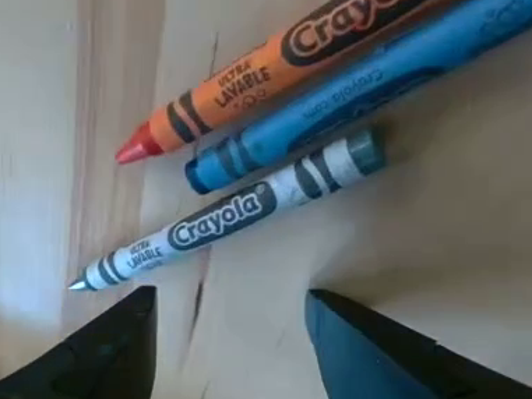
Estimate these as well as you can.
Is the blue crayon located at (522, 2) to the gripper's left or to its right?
Right.
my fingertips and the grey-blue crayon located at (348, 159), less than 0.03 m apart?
Nope.
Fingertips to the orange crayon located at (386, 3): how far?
7.0 cm.
